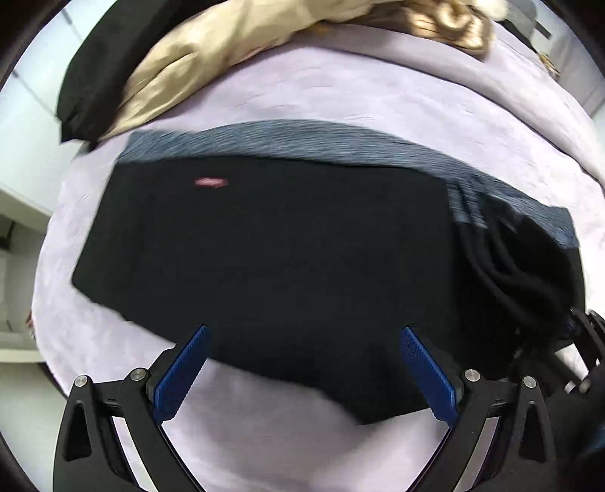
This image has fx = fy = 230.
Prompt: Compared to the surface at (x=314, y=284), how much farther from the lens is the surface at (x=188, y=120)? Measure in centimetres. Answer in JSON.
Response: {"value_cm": 4.4}

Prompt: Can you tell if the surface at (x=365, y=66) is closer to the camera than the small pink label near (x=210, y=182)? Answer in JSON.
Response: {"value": false}

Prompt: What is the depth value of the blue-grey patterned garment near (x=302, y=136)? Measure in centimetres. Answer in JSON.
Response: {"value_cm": 16.3}

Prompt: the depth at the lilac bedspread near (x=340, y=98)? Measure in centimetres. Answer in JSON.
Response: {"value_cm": 17.0}

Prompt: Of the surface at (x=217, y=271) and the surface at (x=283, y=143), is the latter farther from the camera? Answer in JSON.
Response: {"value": true}

